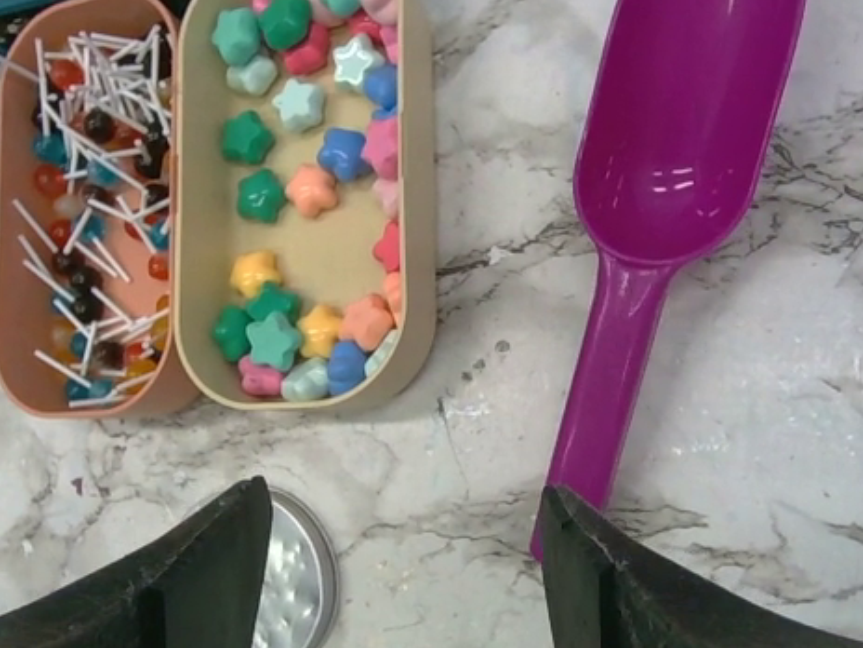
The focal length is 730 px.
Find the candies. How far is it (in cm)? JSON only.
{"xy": [317, 198], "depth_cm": 30.8}
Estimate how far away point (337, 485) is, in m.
0.315
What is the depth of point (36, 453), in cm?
37.3
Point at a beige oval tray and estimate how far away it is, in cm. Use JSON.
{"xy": [194, 254], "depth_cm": 30.4}
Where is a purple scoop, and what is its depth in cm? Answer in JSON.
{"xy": [676, 161], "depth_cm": 24.8}
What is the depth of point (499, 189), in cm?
29.8
